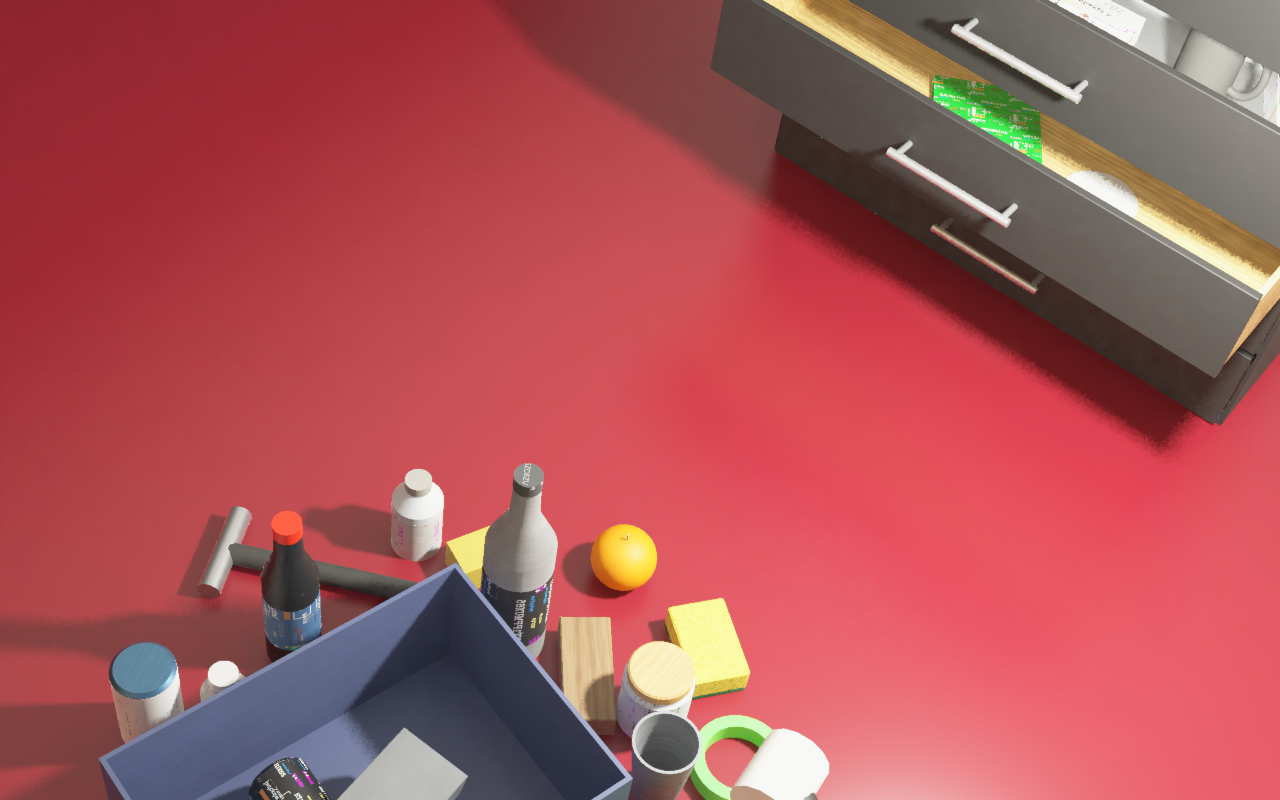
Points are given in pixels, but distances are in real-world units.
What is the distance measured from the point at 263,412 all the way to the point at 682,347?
21.27 inches

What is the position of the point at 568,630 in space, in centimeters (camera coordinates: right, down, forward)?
(-7.9, 25.5, 193.7)

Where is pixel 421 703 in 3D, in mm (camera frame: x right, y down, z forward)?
(-236, 328, 1891)

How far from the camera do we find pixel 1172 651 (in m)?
2.056

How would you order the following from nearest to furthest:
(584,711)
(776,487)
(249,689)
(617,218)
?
(249,689), (584,711), (776,487), (617,218)

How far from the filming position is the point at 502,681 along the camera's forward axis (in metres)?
1.838

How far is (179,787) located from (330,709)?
0.175 meters

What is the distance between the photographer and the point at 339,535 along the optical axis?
202.3cm

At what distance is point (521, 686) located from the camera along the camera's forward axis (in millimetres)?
1799

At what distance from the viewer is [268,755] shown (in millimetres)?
1826

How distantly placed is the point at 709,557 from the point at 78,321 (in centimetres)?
84.0

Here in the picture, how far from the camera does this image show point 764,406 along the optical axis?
7.303ft

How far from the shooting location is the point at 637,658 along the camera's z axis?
1.849m

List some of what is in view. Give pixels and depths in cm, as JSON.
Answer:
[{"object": "sponge", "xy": [709, 646], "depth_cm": 194.2}, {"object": "bottle", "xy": [417, 517], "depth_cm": 195.0}]

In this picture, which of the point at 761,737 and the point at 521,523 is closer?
the point at 521,523

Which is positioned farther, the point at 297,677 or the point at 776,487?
the point at 776,487

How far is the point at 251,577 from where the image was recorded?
1972 millimetres

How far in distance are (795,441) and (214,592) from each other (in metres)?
0.732
